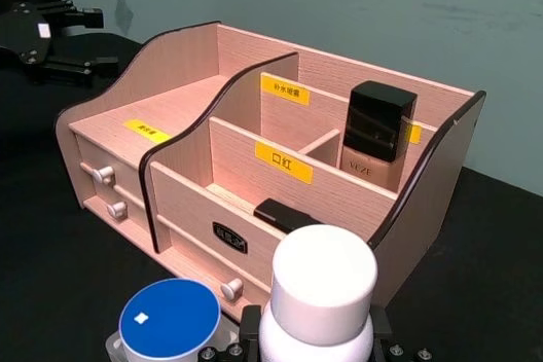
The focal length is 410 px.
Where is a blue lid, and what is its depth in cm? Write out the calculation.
Location: (170, 319)
Endpoints: (120, 318), (219, 318)
Size in pixels = 219 − 120 = 99 px
Actual size ≈ 5.3 cm
Depth = focal length × actual size ÷ size in pixels = 410 × 5.3 ÷ 99 = 21.9 cm
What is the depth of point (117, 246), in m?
0.34
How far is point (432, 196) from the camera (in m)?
0.28
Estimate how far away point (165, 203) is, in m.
0.29
